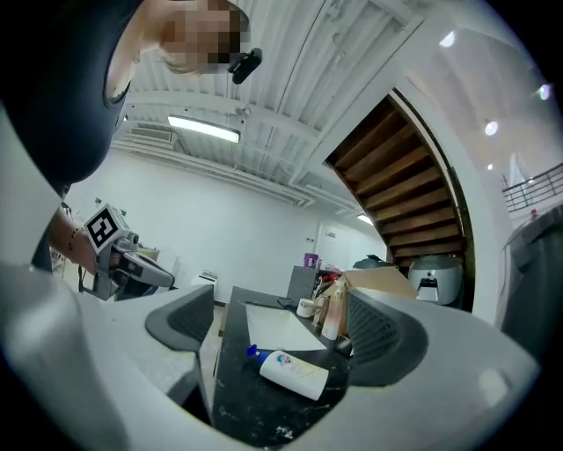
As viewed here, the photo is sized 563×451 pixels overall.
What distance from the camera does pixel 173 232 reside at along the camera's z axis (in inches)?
88.19

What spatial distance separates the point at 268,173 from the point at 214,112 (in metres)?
1.592

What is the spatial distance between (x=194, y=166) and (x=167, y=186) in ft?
2.517

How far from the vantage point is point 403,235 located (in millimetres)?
1680

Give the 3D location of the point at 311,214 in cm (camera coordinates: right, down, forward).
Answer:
(79.0, -18.1, 317.3)

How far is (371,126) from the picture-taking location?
1180 millimetres

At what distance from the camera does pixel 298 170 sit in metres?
2.067

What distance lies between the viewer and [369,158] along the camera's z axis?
4.802ft

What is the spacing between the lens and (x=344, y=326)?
1.497 feet

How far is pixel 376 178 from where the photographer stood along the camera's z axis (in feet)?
5.031

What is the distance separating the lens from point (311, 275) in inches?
42.83

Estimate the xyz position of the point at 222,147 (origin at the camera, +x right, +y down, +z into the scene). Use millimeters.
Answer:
(-1125, -1464, 2302)

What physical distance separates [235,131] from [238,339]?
2026mm

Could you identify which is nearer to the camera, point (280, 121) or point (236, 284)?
point (280, 121)

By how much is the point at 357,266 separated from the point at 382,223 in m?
1.027

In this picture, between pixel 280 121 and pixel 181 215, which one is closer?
pixel 280 121

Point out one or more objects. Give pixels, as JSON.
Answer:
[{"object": "bottle", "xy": [292, 372]}]
